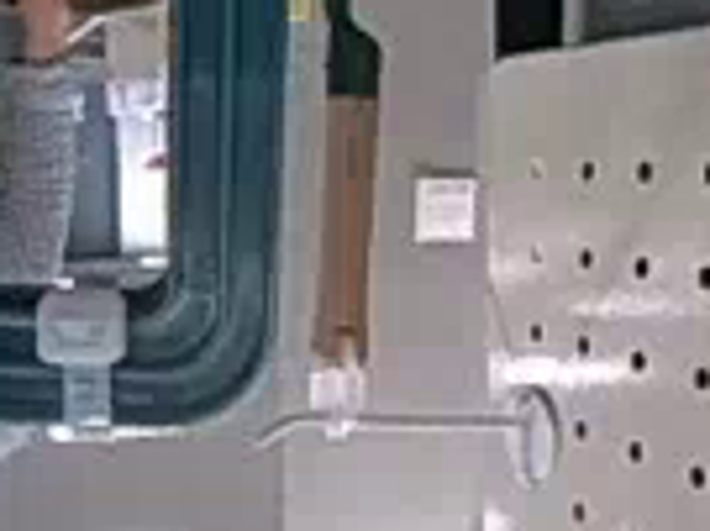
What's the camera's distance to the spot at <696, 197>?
34.7 centimeters
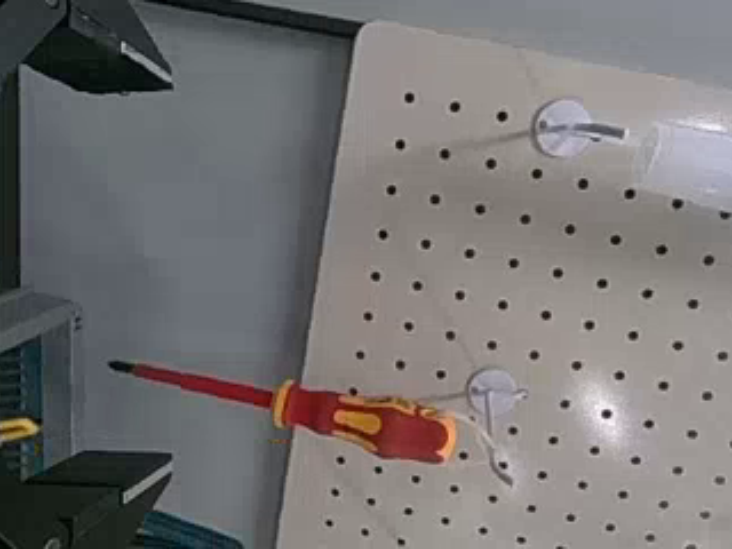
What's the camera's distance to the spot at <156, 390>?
42.8 centimeters
